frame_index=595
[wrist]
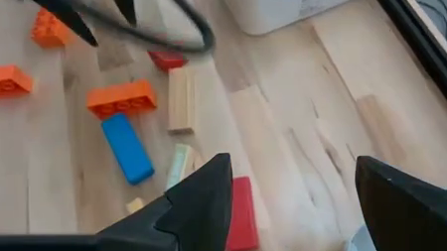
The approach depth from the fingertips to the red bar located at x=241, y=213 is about 13.8 cm.
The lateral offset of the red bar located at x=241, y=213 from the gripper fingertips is 3.4 cm to the left.
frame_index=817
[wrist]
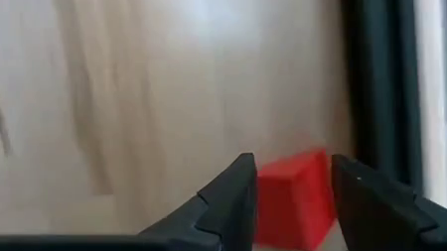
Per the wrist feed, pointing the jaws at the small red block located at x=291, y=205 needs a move down.
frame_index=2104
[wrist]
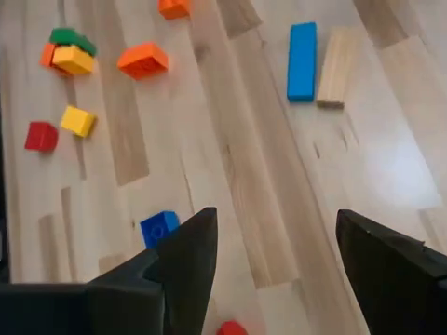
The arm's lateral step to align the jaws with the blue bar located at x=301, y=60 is 3.8 cm to the right.
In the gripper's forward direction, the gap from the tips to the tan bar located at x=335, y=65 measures 20.9 cm.
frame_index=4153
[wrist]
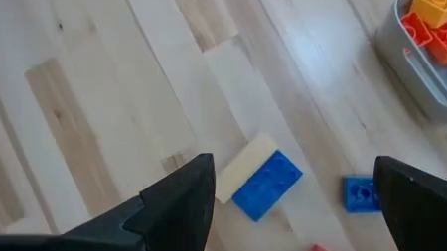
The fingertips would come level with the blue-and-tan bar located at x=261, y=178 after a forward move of 16.6 cm.
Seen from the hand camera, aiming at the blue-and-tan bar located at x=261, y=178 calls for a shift down.
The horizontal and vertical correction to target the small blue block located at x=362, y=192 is 7.8 cm to the right and 11.9 cm down.
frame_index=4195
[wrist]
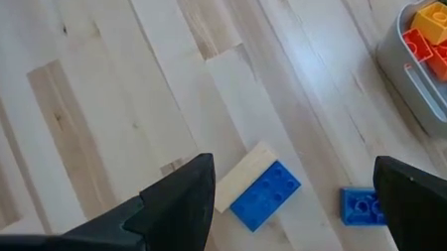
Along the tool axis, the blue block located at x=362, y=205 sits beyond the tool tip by 15.7 cm.
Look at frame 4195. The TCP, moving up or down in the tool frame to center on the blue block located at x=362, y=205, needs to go 13.1 cm down.
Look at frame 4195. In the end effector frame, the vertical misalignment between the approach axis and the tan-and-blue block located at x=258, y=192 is 12.1 cm down.
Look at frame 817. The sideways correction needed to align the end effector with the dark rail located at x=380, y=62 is 3.3 cm to the right.
